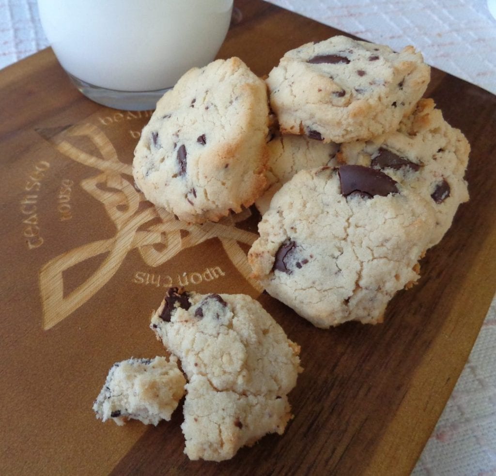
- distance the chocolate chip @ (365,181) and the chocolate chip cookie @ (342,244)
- roughly 0.9 inches
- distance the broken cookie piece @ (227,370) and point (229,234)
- roughly 2.7 inches
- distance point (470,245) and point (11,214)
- roughly 6.8 inches
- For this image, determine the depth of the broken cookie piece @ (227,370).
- roughly 9.5 inches
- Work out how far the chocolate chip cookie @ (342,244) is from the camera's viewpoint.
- roughly 10.2 inches
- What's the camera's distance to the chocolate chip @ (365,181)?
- roughly 10.2 inches
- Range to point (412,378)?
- roughly 10.3 inches
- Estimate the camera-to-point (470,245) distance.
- roughly 11.8 inches
